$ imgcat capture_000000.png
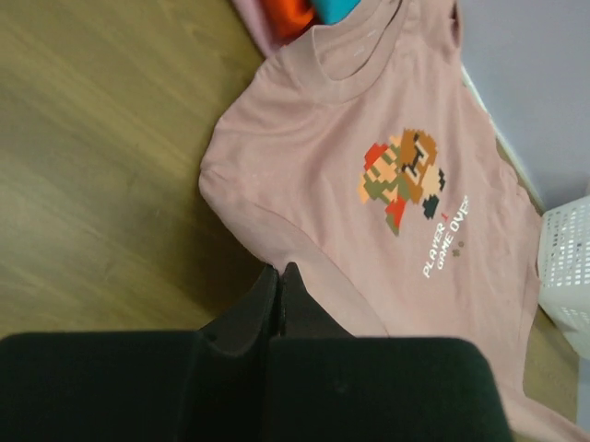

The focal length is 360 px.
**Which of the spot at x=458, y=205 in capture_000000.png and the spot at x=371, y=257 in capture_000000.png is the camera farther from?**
The more distant is the spot at x=458, y=205 in capture_000000.png.

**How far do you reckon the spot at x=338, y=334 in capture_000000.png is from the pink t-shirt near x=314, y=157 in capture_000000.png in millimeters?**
The distance is about 273mm.

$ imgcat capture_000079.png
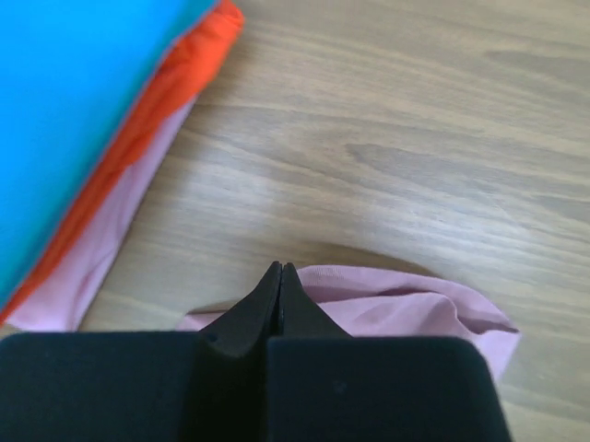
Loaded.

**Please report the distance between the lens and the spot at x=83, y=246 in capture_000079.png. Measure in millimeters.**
186mm, roughly.

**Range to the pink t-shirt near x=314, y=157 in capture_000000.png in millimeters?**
Depth: 338mm.

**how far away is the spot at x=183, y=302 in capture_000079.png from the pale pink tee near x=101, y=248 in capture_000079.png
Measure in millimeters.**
It's about 54mm.

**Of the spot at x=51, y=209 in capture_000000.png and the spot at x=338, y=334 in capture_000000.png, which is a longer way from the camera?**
The spot at x=51, y=209 in capture_000000.png, by depth.

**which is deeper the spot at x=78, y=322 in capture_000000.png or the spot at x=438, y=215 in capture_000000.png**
The spot at x=438, y=215 in capture_000000.png, it's more distant.

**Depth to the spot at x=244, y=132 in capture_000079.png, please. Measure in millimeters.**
It's 201mm away.

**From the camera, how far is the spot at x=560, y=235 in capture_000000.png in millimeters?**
Its depth is about 655mm.

